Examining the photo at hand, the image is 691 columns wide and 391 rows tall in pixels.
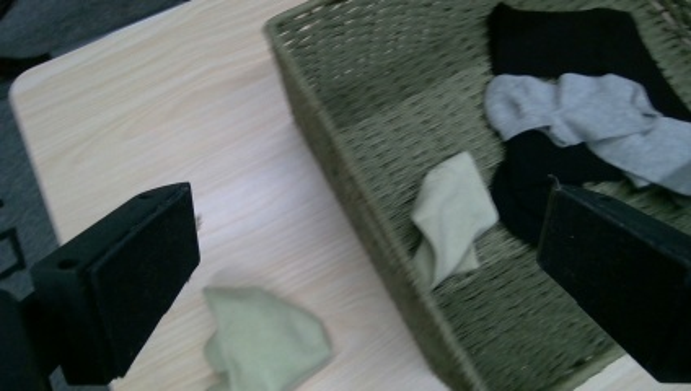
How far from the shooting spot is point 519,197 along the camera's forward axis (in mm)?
300

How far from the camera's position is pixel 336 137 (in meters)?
0.20

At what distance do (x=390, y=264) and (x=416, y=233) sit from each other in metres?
0.07

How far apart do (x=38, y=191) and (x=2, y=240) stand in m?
0.15

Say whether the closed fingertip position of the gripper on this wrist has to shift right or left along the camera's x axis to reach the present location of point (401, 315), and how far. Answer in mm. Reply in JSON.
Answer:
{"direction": "right", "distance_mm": 35}

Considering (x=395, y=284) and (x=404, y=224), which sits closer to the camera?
(x=395, y=284)

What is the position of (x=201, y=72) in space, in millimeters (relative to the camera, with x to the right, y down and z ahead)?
(-141, -121, 344)

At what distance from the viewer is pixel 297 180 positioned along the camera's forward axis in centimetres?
31.7

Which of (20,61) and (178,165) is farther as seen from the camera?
(20,61)

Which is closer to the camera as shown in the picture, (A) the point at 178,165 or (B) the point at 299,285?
(B) the point at 299,285

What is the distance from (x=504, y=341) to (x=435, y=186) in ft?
0.44

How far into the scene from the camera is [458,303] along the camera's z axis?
0.942ft

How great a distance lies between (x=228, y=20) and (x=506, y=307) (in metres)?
0.38

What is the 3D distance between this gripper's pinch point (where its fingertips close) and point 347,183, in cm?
11.4

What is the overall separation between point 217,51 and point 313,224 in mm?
200

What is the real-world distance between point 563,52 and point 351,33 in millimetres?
216

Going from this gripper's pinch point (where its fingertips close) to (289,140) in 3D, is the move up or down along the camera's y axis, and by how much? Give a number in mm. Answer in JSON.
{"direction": "up", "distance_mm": 53}

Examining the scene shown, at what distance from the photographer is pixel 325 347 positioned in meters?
0.28

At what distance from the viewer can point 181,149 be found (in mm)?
324

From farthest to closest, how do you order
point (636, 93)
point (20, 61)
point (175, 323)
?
point (20, 61) > point (636, 93) > point (175, 323)

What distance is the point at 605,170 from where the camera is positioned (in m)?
0.31

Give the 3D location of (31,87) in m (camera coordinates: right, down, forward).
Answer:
(-0.304, -0.105, 0.340)

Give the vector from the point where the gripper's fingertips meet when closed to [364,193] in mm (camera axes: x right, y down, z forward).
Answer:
(0, -3, 84)

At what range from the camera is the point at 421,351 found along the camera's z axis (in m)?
0.28

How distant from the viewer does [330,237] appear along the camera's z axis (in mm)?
305

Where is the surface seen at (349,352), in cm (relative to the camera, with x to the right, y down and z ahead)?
(0.3, 12.6, 28.3)

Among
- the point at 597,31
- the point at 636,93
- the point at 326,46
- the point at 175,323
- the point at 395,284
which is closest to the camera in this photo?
the point at 395,284
